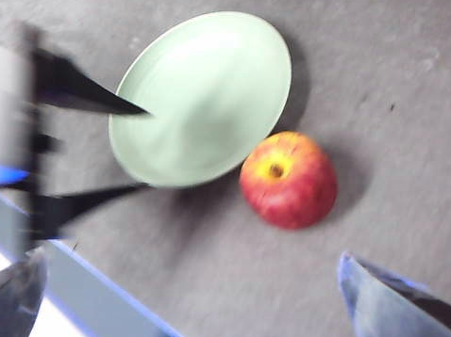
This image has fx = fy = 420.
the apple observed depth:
30.5 centimeters.
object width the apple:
7.3 centimeters.
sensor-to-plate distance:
46.0 centimeters.
